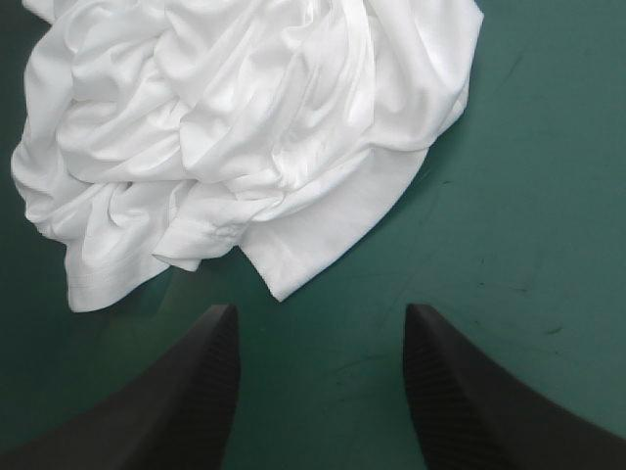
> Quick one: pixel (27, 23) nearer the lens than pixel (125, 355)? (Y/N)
N
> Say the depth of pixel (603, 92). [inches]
10.5 inches
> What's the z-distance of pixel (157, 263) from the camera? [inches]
11.9 inches
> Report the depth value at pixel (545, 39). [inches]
11.2 inches
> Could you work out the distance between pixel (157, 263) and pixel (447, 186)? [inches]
7.1 inches
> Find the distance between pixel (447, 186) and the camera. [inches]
10.8 inches
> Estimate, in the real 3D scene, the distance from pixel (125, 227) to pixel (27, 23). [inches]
8.4 inches
